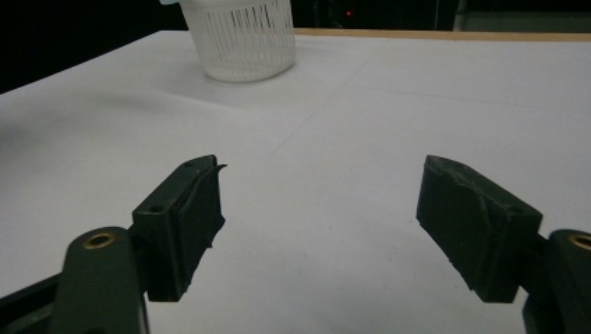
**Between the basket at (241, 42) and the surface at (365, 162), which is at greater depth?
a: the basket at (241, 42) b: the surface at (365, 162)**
a: the basket at (241, 42)

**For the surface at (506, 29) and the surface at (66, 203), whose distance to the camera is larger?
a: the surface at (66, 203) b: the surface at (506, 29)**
b: the surface at (506, 29)

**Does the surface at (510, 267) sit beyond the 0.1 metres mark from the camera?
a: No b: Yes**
a: No

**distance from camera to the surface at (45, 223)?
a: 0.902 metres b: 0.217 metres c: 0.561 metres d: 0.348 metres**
b: 0.217 metres

